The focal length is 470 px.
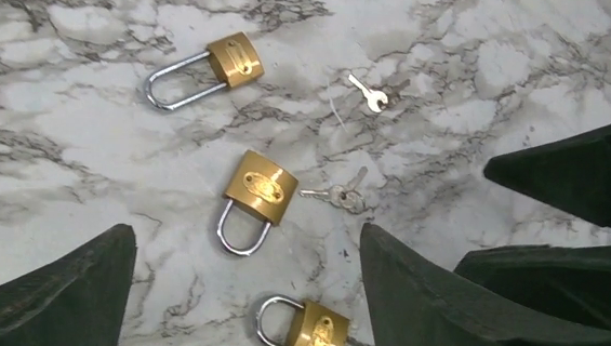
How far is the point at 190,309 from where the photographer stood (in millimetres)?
246

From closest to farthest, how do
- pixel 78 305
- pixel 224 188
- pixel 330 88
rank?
1. pixel 78 305
2. pixel 224 188
3. pixel 330 88

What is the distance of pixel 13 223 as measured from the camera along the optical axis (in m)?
0.213

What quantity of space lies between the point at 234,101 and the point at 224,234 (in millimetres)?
81

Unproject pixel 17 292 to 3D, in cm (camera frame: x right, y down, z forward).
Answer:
(-5.5, 2.3, 8.5)

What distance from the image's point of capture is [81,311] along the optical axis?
0.101m

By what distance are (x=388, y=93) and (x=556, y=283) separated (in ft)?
0.615

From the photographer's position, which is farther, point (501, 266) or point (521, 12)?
point (521, 12)

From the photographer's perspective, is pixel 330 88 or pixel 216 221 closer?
pixel 216 221

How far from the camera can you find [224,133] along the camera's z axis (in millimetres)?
277

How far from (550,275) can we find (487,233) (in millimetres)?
177

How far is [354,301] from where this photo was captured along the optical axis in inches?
11.64

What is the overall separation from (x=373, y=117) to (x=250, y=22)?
4.21 inches

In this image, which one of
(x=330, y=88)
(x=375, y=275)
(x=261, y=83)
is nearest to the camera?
(x=375, y=275)

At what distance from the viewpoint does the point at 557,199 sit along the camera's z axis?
27.9cm

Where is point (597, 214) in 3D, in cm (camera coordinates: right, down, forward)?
(16.4, 2.3, 27.5)

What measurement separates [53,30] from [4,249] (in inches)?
4.60

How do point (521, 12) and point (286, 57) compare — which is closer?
point (286, 57)

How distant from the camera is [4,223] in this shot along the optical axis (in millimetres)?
211

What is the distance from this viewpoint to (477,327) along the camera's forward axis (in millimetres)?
73

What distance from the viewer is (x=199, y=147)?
0.267 m

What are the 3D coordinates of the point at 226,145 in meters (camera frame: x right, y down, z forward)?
(-0.047, -0.016, 0.276)

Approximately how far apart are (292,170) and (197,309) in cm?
10.1
